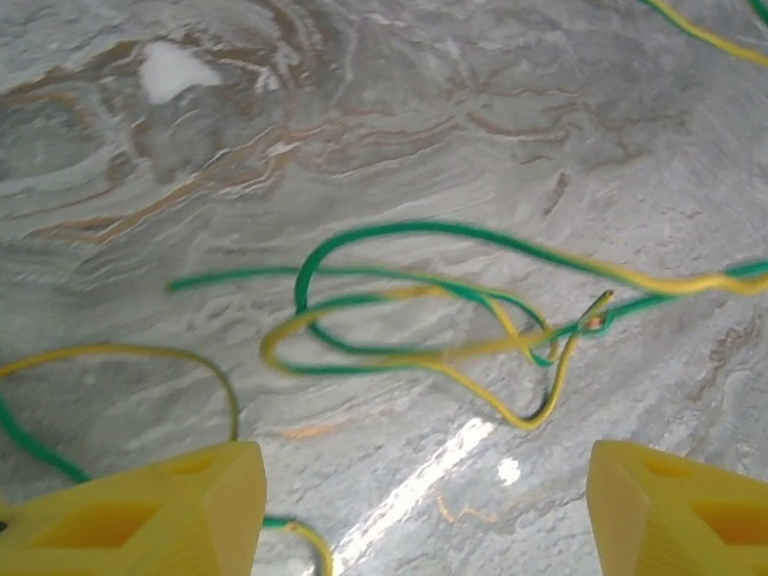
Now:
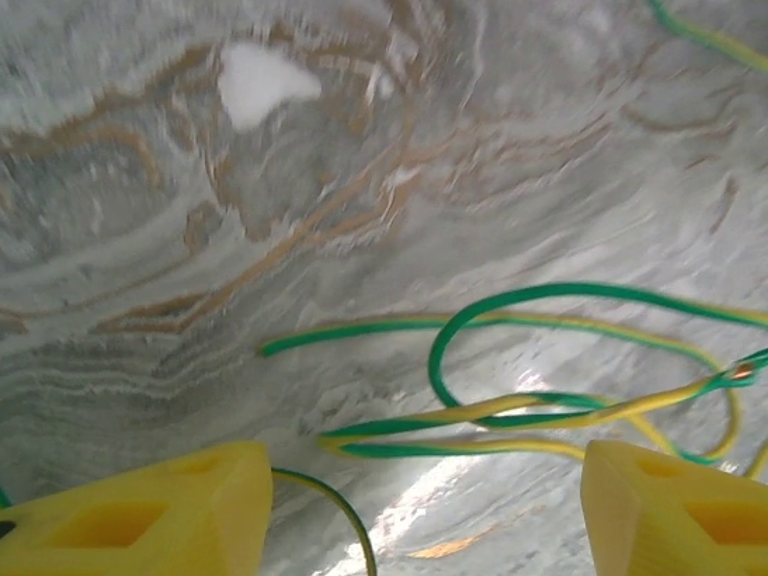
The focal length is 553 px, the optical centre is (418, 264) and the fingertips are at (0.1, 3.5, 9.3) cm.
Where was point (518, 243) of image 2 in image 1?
[376, 206]
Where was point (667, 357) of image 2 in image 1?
[505, 306]
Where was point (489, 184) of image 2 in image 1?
[353, 160]
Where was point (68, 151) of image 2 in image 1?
[21, 107]
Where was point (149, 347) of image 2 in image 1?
[73, 252]
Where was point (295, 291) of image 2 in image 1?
[191, 223]
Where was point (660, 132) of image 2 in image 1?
[501, 134]
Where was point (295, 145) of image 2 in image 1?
[197, 118]
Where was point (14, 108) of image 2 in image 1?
out of view
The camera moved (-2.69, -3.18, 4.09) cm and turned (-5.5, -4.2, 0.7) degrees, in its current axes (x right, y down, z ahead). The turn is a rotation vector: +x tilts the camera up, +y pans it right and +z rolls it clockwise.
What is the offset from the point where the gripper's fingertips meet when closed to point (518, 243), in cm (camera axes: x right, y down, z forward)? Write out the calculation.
Match in image 1: (376, 206)
Lens distortion: small
Corrected for the turn = (376, 206) rotated by (5.5, 4.2, -0.7) degrees = (415, 152)
Parallax in x = 415 − 518 = -103 px
Pixels from centre = 415 − 418 = -3 px
Depth = (focal length × move right − pixels from centre × move ahead) ÷ parallax = (553 × (-2.69) − (-3) × 4.09) ÷ (-103) = (-1487.57 − (-12.27)) ÷ (-103) = -1475.3 ÷ (-103) = 14.3 cm
Right of the camera = (x − centre x) × depth ÷ focal length = (518 − 418) × 14.3 ÷ 553 = 2.6 cm
Down from the camera = (y − centre y) × depth ÷ focal length = (243 − 264) × 14.3 ÷ 553 = -0.5 cm
From the fingertips = (right, down, depth) − fingertips = (2.6, -0.5, 14.3) − (0.1, 3.5, 9.3) = (2.5, -4.0, 5.0) cm
Would the fingertips close on that exact spot? no
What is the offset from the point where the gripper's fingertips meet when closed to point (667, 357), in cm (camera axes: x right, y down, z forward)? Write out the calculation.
Match in image 1: (505, 306)
Lens distortion: small
Corrected for the turn = (505, 306) rotated by (5.5, 4.2, -0.7) degrees = (547, 252)
Parallax in x = 547 − 667 = -120 px
Pixels from centre = 547 − 418 = 129 px
Depth = (focal length × move right − pixels from centre × move ahead) ÷ parallax = (553 × (-2.69) − 129 × 4.09) ÷ (-120) = (-1487.57 − 527.61) ÷ (-120) = -2015.18 ÷ (-120) = 16.8 cm
Right of the camera = (x − centre x) × depth ÷ focal length = (667 − 418) × 16.8 ÷ 553 = 7.6 cm
Down from the camera = (y − centre y) × depth ÷ focal length = (357 − 264) × 16.8 ÷ 553 = 2.8 cm
From the fingertips = (right, down, depth) − fingertips = (7.6, 2.8, 16.8) − (0.1, 3.5, 9.3) = (7.5, -0.7, 7.5) cm
Would the fingertips close on that exact spot? no
